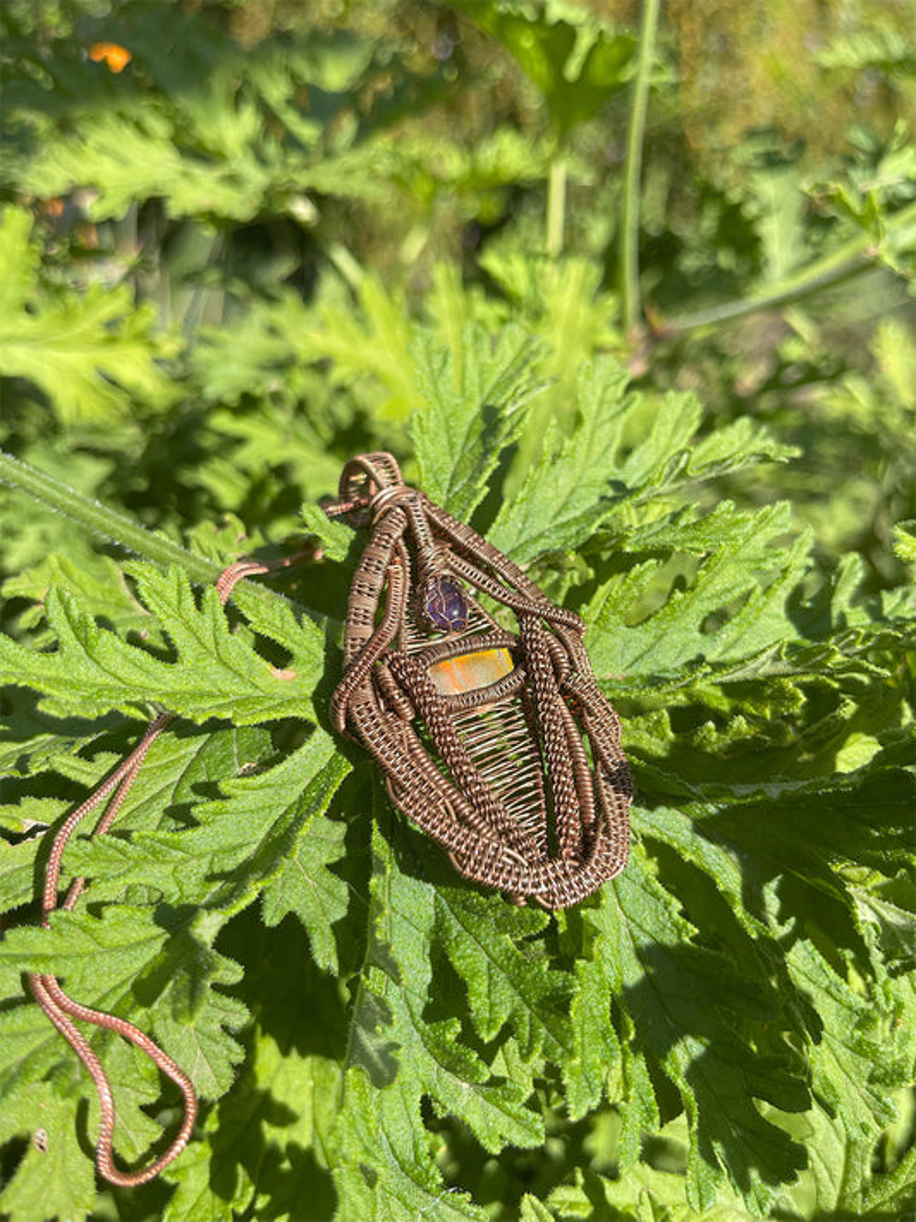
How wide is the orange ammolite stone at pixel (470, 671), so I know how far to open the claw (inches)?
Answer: about 0.2 in
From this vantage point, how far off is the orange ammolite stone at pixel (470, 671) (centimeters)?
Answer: about 20.9 cm
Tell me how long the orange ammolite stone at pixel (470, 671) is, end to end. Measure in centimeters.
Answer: about 1.2 cm
